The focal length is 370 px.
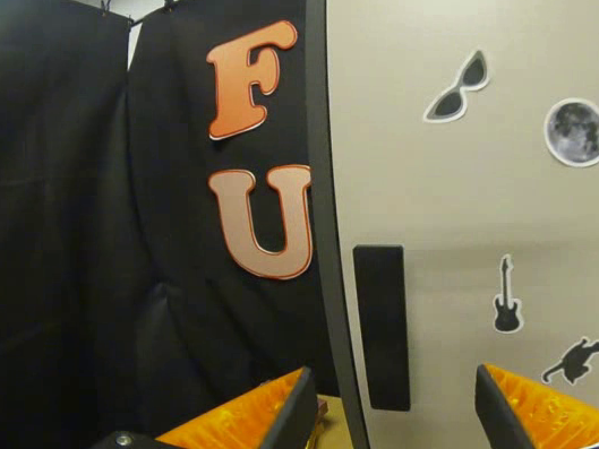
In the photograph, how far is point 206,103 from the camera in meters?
1.05

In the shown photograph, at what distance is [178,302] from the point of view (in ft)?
3.95

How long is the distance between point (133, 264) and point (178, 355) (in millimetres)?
379

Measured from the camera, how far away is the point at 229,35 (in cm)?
98.4

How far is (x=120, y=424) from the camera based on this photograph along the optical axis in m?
0.99

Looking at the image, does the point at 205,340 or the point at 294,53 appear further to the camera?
the point at 205,340

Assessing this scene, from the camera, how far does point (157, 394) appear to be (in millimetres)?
1113

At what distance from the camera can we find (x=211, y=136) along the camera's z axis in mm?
1052

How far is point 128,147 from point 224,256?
0.56m

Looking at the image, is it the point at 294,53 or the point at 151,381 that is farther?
the point at 151,381

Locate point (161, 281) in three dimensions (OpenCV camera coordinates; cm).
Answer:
(-48.6, 21.7, 121.2)

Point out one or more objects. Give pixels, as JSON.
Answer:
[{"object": "moon", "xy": [578, 132]}, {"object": "dark vertical handle", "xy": [383, 327]}, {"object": "shoe cabinet", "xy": [568, 193]}, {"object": "guitar", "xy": [504, 302]}]

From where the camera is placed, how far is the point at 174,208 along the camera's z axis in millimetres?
1165

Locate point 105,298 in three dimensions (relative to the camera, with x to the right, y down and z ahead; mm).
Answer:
(-657, 269, 1090)

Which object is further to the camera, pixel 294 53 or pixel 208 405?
pixel 208 405

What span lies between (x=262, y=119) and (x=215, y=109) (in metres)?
0.18

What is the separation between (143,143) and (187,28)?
0.46 m

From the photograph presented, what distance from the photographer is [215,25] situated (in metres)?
1.01
